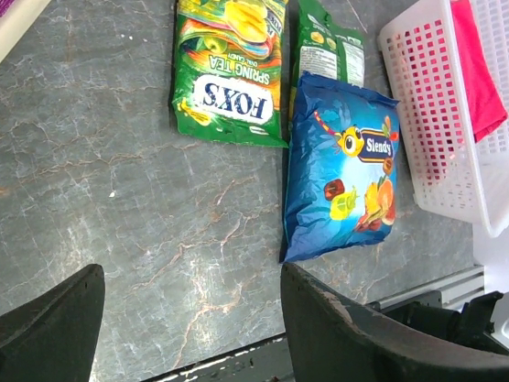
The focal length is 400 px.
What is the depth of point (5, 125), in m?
0.274
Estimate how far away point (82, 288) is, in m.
0.119
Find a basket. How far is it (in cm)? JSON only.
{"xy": [473, 178], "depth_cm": 49.7}
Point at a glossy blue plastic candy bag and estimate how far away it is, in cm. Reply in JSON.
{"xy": [341, 179], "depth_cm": 42.4}
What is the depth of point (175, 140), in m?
0.355
